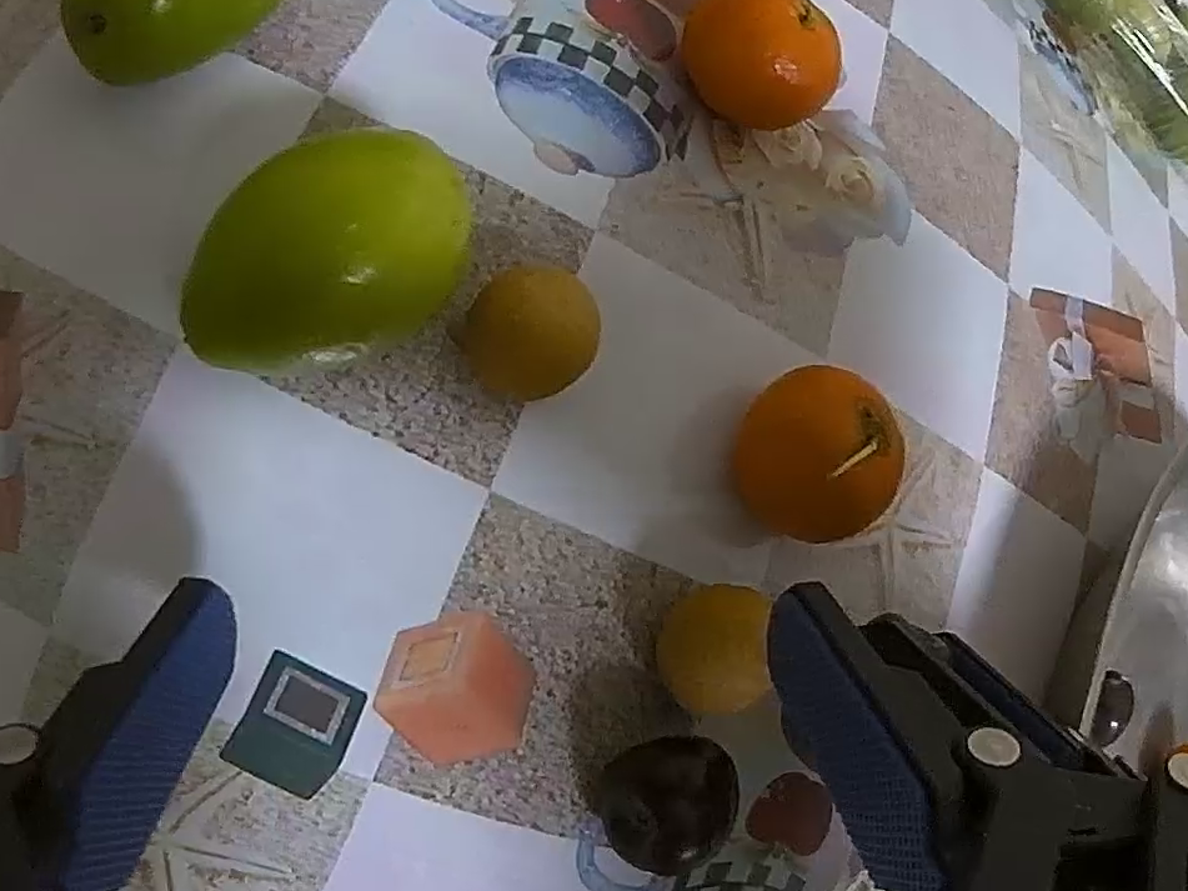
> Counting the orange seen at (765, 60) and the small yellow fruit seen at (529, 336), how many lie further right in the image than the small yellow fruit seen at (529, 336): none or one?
one
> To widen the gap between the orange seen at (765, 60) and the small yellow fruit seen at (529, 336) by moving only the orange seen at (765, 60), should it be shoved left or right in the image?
right
